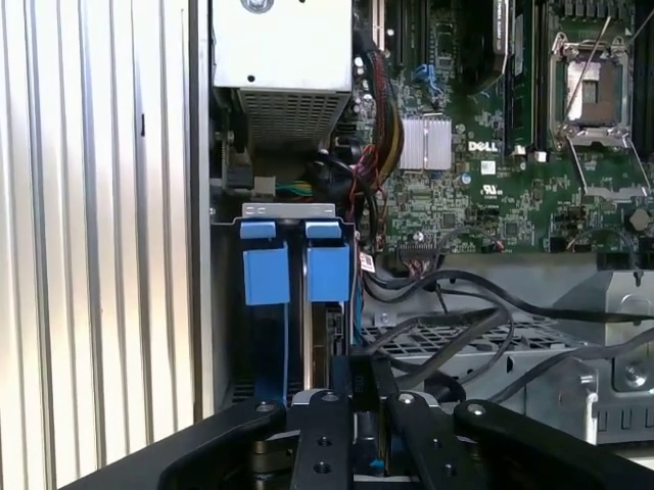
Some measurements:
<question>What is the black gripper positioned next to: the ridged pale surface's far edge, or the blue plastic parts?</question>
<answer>The blue plastic parts</answer>
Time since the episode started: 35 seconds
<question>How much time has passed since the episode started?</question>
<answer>35 seconds</answer>
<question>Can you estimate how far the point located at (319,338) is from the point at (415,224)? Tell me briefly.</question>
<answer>Around 172 millimetres.</answer>
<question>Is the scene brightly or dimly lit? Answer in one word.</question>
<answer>Brightly</answer>
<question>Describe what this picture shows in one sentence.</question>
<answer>A black gripper reaches into an open Dell desktop computer with a green circuit board, cables and blue plastic parts, beside a ridged metallic surface.</answer>
